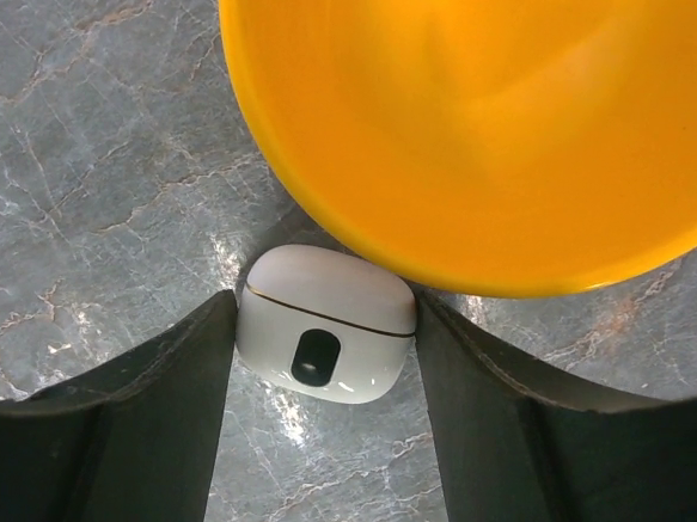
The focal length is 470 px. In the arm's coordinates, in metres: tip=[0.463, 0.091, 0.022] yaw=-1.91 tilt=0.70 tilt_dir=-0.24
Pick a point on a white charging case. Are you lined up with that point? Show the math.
White charging case: at (326, 323)
Spot straight below the gripper: (325, 302)
Offset right in the image ~ 0.003 m
Offset up in the image ~ -0.001 m
Image right, in the arm's axes = (cos(yaw), sin(yaw)) = (cos(-1.91), sin(-1.91)) = (-0.333, -0.943)
Image up, in the arm's axes = (-sin(yaw), cos(yaw)) = (0.943, -0.333)
Move = offset right * image right + offset up * image up = 0.003 * (-0.333, -0.943) + (-0.001) * (0.943, -0.333) = (-0.002, -0.002) m
Target = tip + move = (0.463, 0.091) + (-0.002, -0.002) = (0.461, 0.089) m
Distance to move = sqrt((-0.002)**2 + (-0.002)**2) = 0.003 m
Lined up (within 0.02 m)? 0.003 < 0.02, so yes
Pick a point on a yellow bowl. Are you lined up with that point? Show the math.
Yellow bowl: at (477, 105)
Spot straight below the gripper: (325, 302)
Offset right in the image ~ 0.044 m
Offset up in the image ~ 0.059 m
Image right, in the arm's axes = (cos(yaw), sin(yaw)) = (cos(-1.91), sin(-1.91)) = (-0.333, -0.943)
Image up, in the arm's axes = (-sin(yaw), cos(yaw)) = (0.943, -0.333)
Move = offset right * image right + offset up * image up = 0.044 * (-0.333, -0.943) + 0.059 * (0.943, -0.333) = (0.041, -0.061) m
Target = tip + move = (0.463, 0.091) + (0.041, -0.061) = (0.504, 0.030) m
Distance to move = sqrt(0.041**2 + (-0.061)**2) = 0.073 m
Lined up (within 0.02 m)? 0.073 >= 0.02, so no
